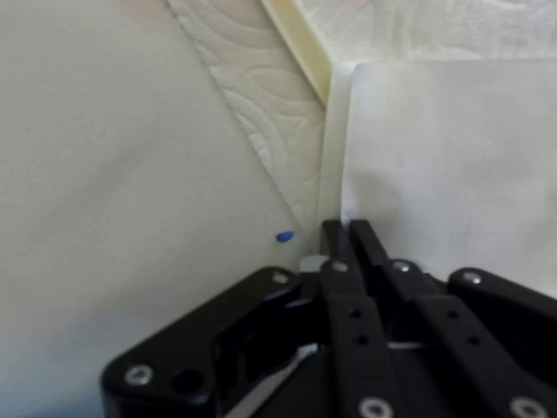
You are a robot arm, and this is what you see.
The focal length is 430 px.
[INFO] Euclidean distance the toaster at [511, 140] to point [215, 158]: not in this picture
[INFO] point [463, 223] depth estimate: 0.174 meters
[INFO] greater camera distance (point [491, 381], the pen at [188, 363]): pen not found
